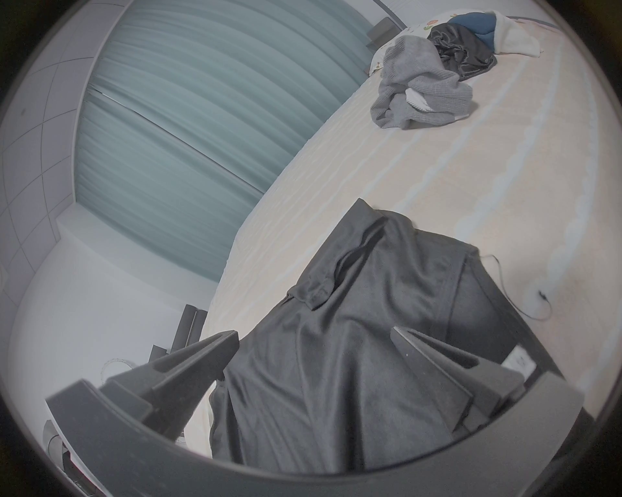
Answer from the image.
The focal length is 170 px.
depth reading for pixel (453, 264) ... 10.2 cm
depth reading for pixel (309, 137) ... 115.7 cm
depth reading for pixel (247, 141) ... 113.7 cm
depth reading for pixel (205, 282) ... 213.8 cm
depth reading for pixel (184, 305) ... 180.4 cm
depth reading for pixel (339, 139) ... 46.3 cm
